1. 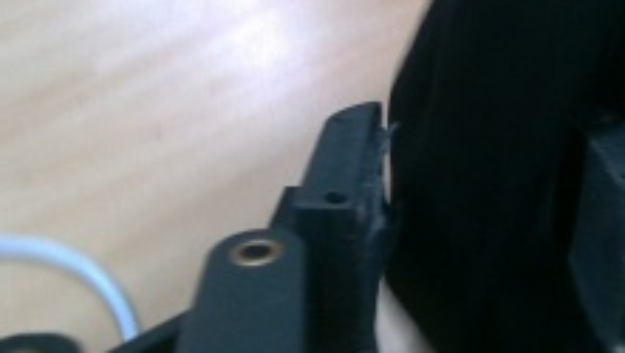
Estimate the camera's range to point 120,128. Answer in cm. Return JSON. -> {"answer_cm": 29.0}
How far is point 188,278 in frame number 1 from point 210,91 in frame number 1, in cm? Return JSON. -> {"answer_cm": 10.2}
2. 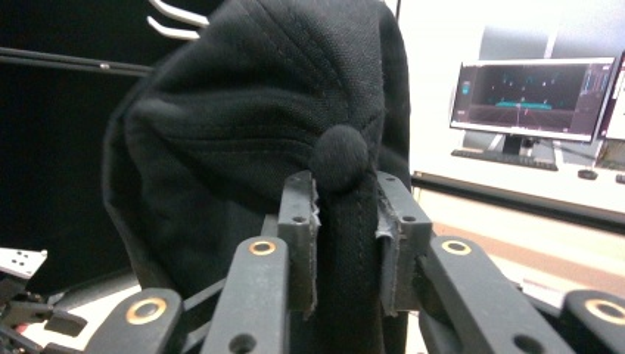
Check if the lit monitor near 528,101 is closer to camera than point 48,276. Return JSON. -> {"answer": false}
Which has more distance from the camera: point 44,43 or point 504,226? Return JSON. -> {"answer": "point 504,226"}
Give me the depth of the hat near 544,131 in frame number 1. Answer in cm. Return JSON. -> {"answer_cm": 8.3}
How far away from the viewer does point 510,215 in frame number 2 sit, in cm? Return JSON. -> {"answer_cm": 122.9}
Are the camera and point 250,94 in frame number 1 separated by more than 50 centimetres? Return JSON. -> {"answer": false}
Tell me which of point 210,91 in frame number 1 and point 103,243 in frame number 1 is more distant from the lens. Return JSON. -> {"answer": "point 210,91 in frame number 1"}
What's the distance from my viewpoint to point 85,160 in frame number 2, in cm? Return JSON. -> {"answer_cm": 108.6}
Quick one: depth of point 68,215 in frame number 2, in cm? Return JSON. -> {"answer_cm": 108.2}
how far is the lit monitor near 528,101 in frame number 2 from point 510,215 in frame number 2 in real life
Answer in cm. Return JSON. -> {"answer_cm": 60.6}
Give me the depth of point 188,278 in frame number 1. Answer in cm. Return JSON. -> {"answer_cm": 23.7}
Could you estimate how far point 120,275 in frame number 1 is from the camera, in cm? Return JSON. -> {"answer_cm": 24.0}
